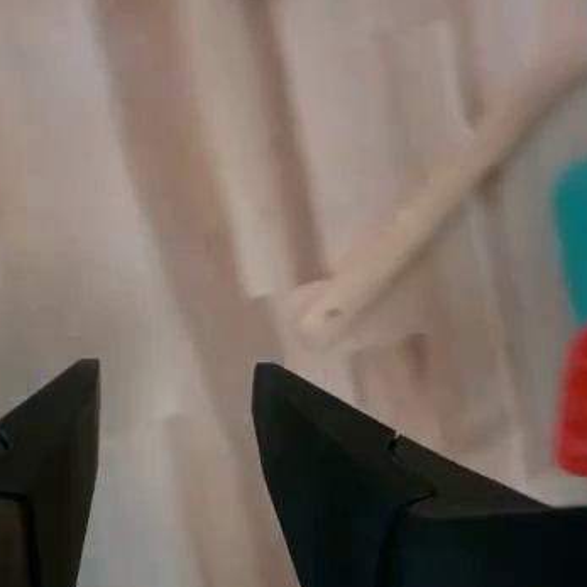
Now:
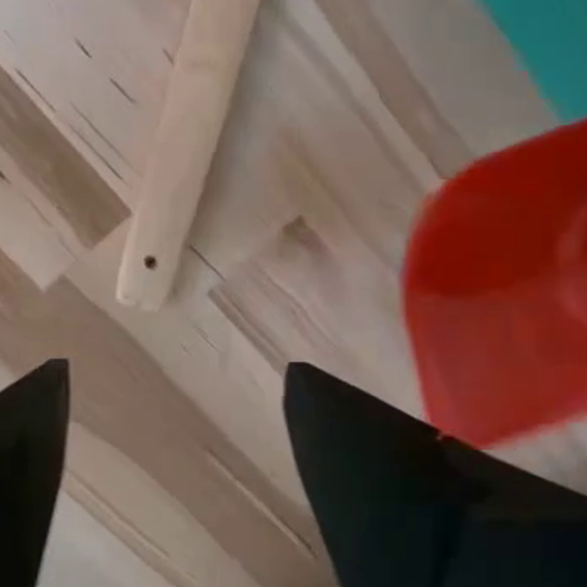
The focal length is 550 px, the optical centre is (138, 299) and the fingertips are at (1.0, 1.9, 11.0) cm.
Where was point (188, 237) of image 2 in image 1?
[361, 311]
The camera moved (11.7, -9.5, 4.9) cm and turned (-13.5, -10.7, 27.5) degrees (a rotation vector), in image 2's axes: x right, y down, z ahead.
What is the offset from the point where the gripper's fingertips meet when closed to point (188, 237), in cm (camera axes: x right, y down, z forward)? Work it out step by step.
In image 1: (361, 311)
Lens distortion: small
With the camera's turn undone = (361, 311) rotated by (13.5, 10.7, -27.5) degrees = (446, 30)
Parallax in x = 446 − 188 = 258 px
Pixels from centre = 446 − 138 = 308 px
Depth = (focal length × move right − pixels from centre × move ahead) ÷ parallax = (550 × 11.7 − 308 × 4.9) ÷ 258 = (6435 − 1509.2) ÷ 258 = 4925.8 ÷ 258 = 19.1 cm
Right of the camera = (x − centre x) × depth ÷ focal length = (188 − 138) × 19.1 ÷ 550 = 1.7 cm
Down from the camera = (y − centre y) × depth ÷ focal length = (237 − 299) × 19.1 ÷ 550 = -2.2 cm
From the fingertips = (right, down, depth) − fingertips = (1.7, -2.2, 19.1) − (1.0, 1.9, 11.0) = (0.7, -4.1, 8.1) cm
Would the fingertips close on that exact spot? no
